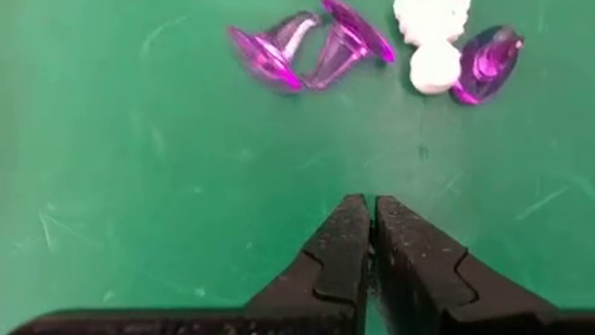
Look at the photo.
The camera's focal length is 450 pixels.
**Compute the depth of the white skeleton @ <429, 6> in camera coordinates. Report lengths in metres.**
0.115 metres.

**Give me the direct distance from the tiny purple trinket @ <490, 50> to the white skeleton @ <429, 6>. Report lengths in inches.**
0.8 inches.

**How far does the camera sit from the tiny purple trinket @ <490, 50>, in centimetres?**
12.0 centimetres.

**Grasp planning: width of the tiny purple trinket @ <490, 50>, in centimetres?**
1.4 centimetres.

